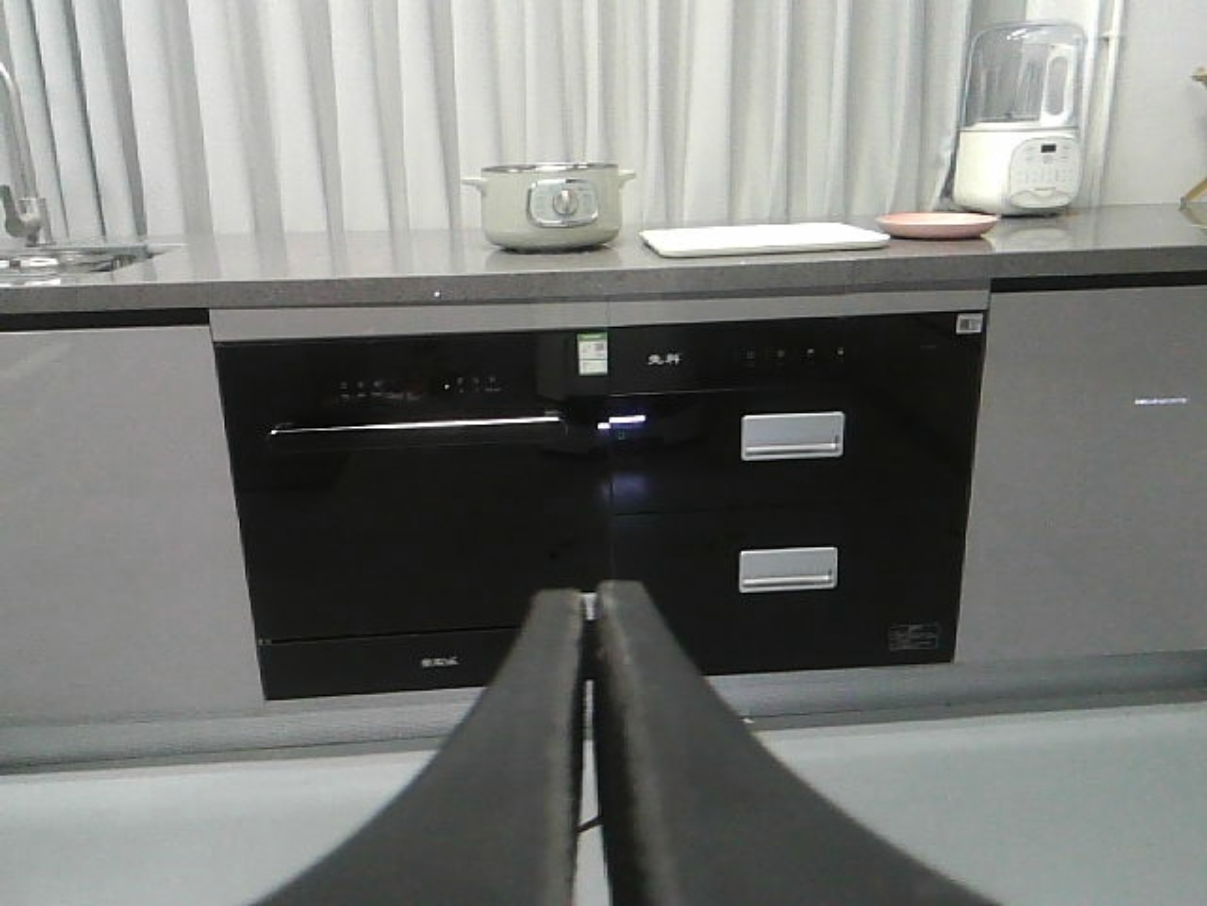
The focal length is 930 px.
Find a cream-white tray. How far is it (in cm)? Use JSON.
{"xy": [764, 240], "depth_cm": 155.2}
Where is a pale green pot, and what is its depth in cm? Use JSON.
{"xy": [549, 204], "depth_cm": 150.8}
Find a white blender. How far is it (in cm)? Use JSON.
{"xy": [1023, 117], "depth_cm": 185.3}
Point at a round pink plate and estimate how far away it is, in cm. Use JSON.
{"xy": [938, 223], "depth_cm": 154.3}
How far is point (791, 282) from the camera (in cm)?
140.7
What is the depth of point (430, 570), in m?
1.52
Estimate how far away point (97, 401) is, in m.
1.39
